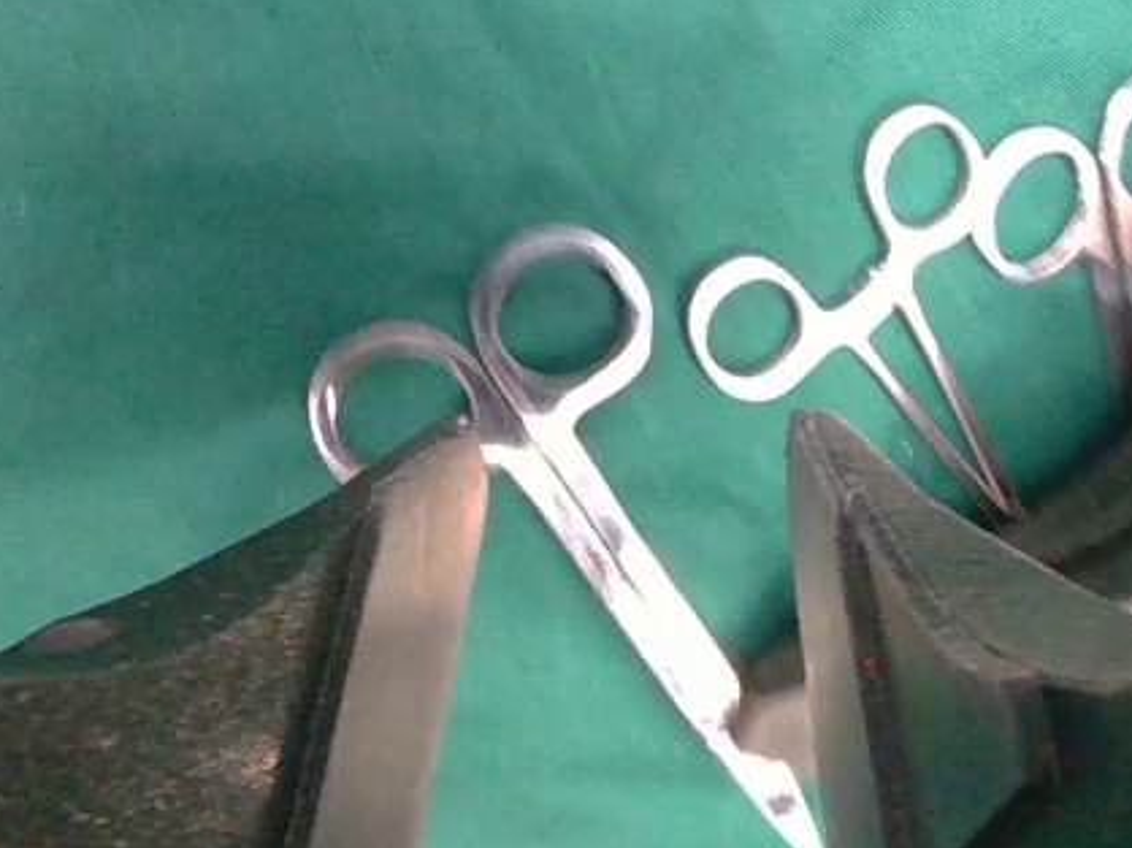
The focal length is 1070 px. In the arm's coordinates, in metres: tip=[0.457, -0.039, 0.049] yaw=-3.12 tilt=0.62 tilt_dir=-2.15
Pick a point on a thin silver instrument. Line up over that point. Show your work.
Thin silver instrument: at (526, 410)
Going straight down, the gripper lands at: (588, 378)
Gap right in the picture ≈ -0.011 m
Gap up in the picture ≈ -0.004 m
Picture right, in the arm's axes = (cos(yaw), sin(yaw)) = (cos(-3.12), sin(-3.12)) = (-1.000, -0.022)
Picture up, in the arm's axes = (-sin(yaw), cos(yaw)) = (0.022, -1.000)
Move = gap right * picture right + gap up * picture up = -0.011 * (-1.000, -0.022) + (-0.004) * (0.022, -1.000) = (0.011, 0.004) m
New position = tip + move = (0.457, -0.039) + (0.011, 0.004) = (0.468, -0.035) m
Length of the move = sqrt(0.011^2 + 0.004^2) = 0.012 m
Already lined up (within 0.02 m)? 0.012 < 0.02, so yes
